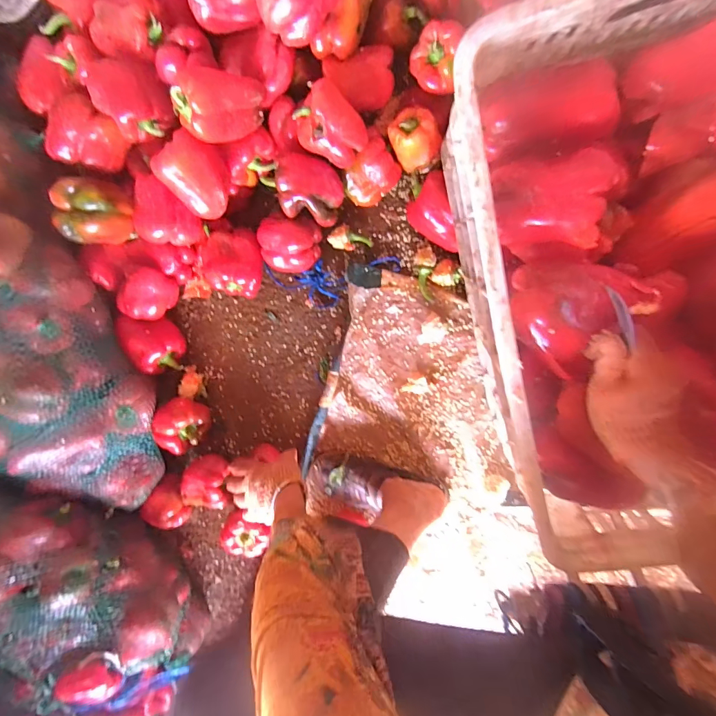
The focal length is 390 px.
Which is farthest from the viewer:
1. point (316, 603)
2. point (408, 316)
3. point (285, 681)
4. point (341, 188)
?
point (408, 316)

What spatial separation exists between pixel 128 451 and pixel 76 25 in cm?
64.6

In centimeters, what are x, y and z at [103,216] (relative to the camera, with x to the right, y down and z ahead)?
(-38.9, -21.7, 59.7)

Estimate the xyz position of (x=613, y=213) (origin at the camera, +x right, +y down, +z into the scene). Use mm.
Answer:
(256, -145, 391)

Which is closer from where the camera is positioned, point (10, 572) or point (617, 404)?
point (617, 404)

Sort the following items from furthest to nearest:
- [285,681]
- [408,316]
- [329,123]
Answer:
1. [408,316]
2. [329,123]
3. [285,681]

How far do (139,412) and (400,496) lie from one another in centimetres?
44.8

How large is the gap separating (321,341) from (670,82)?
54.0 centimetres

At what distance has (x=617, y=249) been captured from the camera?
1.375ft

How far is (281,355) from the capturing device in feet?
2.348

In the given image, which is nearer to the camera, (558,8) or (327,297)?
(558,8)

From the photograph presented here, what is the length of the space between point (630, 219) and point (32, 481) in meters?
0.844

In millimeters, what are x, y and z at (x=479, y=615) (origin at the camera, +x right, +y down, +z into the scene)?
(214, 452, 689)

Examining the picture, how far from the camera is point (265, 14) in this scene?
0.489 m

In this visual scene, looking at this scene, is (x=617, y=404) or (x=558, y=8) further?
(x=617, y=404)

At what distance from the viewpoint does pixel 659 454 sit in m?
0.352

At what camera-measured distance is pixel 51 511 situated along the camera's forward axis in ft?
1.980

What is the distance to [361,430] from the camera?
0.706 m

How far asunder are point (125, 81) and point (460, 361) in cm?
63.0

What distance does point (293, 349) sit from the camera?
27.95 inches

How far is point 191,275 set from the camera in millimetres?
703

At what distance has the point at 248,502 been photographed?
589 mm

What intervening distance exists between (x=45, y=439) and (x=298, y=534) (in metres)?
0.416
